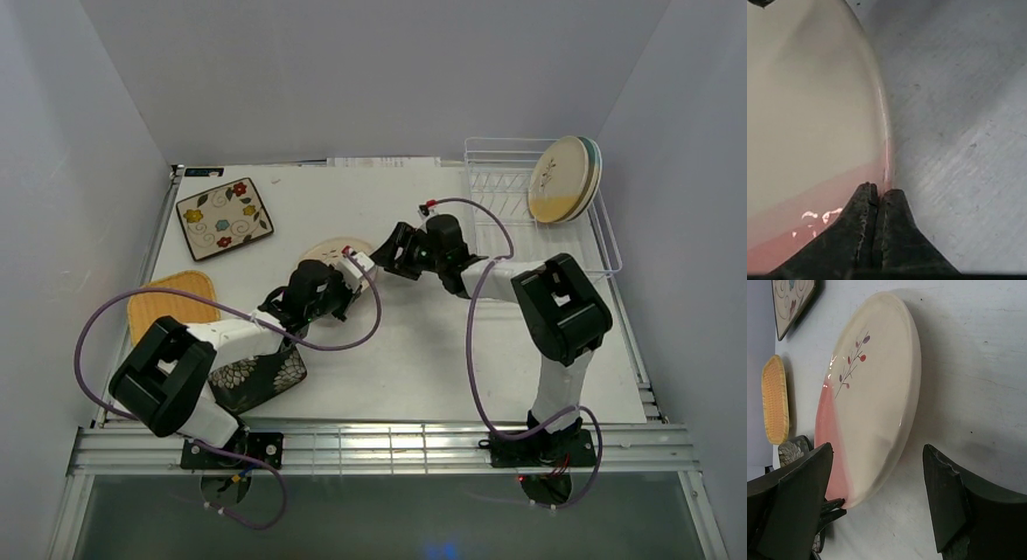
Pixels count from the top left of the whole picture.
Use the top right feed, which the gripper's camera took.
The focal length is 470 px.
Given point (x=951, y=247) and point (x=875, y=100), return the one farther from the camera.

point (x=951, y=247)

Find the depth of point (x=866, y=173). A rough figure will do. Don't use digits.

one hundred sixty-two millimetres

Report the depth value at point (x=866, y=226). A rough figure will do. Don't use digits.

one hundred six millimetres

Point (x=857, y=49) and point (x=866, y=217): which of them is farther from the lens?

point (x=857, y=49)

